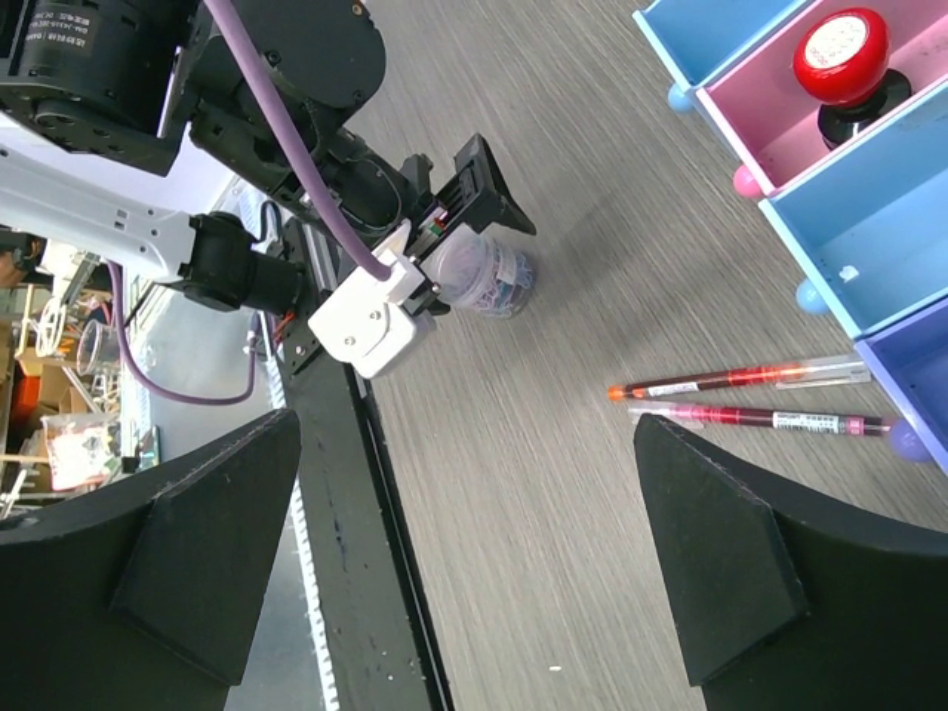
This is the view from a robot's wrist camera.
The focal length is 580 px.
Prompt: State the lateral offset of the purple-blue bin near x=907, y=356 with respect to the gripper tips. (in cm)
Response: Right: 19.2 centimetres.

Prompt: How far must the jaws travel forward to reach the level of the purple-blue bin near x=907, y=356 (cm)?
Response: 8.0 centimetres.

